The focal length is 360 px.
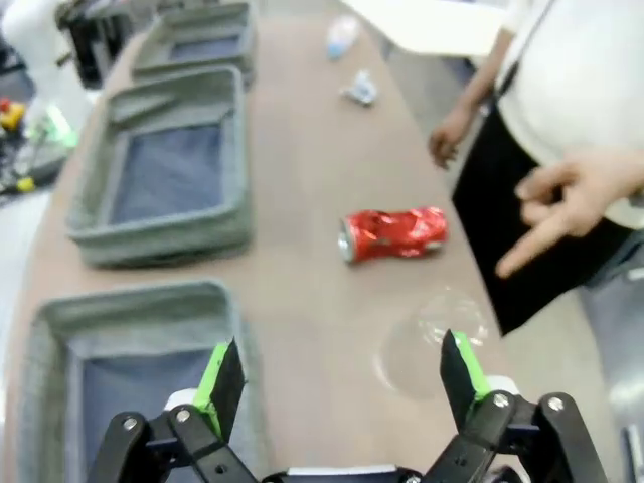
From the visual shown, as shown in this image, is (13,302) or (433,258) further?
(13,302)

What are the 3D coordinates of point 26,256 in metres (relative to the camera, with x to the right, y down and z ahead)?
(-0.575, 0.015, 0.557)

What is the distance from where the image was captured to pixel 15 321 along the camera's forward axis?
0.344m

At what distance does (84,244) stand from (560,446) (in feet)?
1.445

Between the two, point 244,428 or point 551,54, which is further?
point 551,54

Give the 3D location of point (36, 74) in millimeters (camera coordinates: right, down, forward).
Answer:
(-651, -396, 592)

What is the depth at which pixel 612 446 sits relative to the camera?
41.75 inches

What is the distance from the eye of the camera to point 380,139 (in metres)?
0.563

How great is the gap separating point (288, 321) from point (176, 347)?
0.120 metres

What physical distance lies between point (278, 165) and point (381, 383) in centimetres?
32.5

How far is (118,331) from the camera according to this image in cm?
34.1

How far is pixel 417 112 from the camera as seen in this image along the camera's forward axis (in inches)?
85.55

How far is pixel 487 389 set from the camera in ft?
0.315

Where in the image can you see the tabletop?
(303, 201)

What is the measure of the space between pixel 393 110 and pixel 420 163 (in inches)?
5.42

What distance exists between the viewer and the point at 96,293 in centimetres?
29.6

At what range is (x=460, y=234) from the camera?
0.466m

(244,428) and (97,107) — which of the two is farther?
(97,107)
